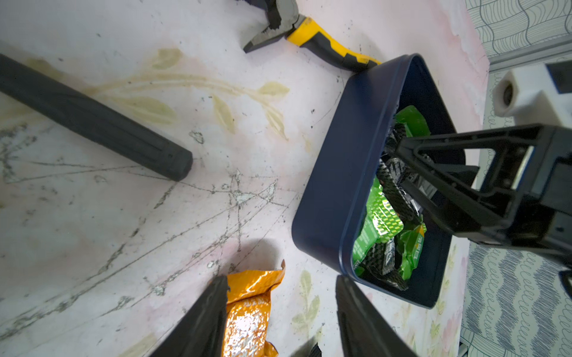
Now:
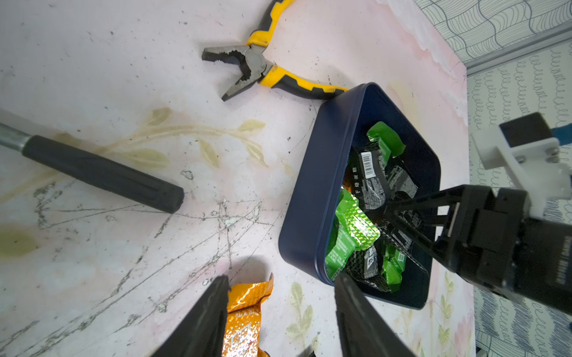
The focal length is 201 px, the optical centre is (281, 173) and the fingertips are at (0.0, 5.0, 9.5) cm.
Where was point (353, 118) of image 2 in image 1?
[394, 91]
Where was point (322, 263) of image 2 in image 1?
[348, 255]
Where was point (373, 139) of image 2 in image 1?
[400, 124]
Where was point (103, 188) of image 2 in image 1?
[93, 139]
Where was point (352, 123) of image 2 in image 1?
[394, 97]
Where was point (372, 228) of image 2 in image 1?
[395, 220]
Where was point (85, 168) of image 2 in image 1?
[70, 111]
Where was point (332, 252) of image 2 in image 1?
[355, 243]
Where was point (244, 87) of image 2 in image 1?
[271, 39]
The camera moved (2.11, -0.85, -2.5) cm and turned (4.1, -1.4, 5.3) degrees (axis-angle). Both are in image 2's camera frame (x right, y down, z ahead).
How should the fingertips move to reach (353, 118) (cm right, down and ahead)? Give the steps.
In image 1: (394, 91)
Lens distortion: small
With the camera's turn undone = (394, 91) rotated by (-4.1, 1.4, -5.3) degrees = (390, 96)
Shift in x = 390 − 353 = 37 px
Pixels from centre = 390 − 281 = 109 px
Depth = (focal length × move right − pixels from centre × move ahead) ÷ shift = (201 × 2.11 − 109 × (-2.5)) ÷ 37 = (424.11 − (-272.5)) ÷ 37 = 696.61 ÷ 37 = 18.8 cm
Right of the camera ≈ 6.7 cm
Down from the camera ≈ -4.9 cm
Offset = (right, down, depth) − fingertips = (6.7, -4.9, 18.8) − (0.0, 5.0, 9.5) = (6.7, -9.9, 9.3) cm
Would closing now pinch that exact spot? no
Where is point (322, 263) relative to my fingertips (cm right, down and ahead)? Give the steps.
In image 1: (348, 255)
Lens distortion: small
With the camera's turn undone = (348, 255) rotated by (-4.1, 1.4, -5.3) degrees = (364, 266)
Shift in x = 364 − 322 = 42 px
Pixels from centre = 364 − 281 = 83 px
Depth = (focal length × move right − pixels from centre × move ahead) ÷ shift = (201 × 2.11 − 83 × (-2.5)) ÷ 42 = (424.11 − (-207.5)) ÷ 42 = 631.61 ÷ 42 = 15.0 cm
Right of the camera ≈ 3.0 cm
Down from the camera ≈ 6.3 cm
Offset = (right, down, depth) − fingertips = (3.0, 6.3, 15.0) − (0.0, 5.0, 9.5) = (3.0, 1.3, 5.5) cm
Would closing now pinch that exact spot? no
